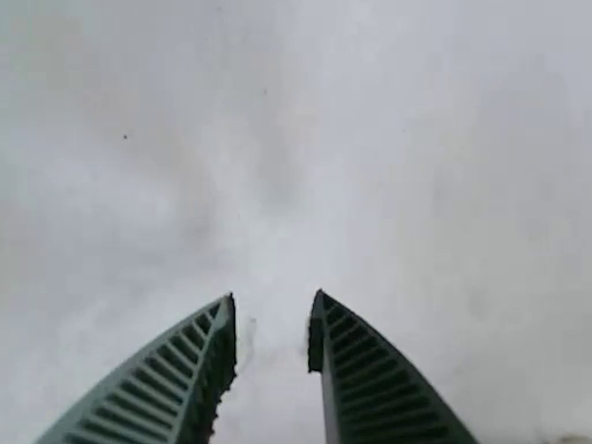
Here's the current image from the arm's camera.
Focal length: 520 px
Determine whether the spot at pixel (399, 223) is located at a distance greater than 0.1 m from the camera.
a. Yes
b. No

a

